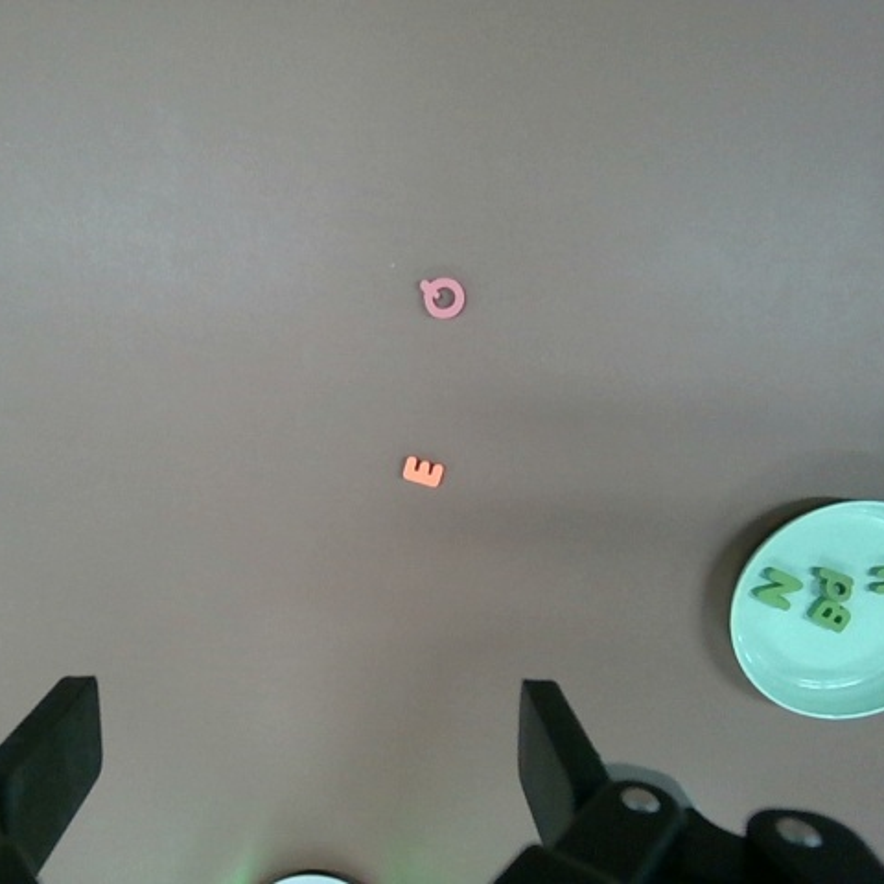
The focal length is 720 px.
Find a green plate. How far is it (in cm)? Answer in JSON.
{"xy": [833, 625], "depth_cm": 61.8}
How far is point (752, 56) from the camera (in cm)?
54.3
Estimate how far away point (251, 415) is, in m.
0.617
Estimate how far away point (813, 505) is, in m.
0.612
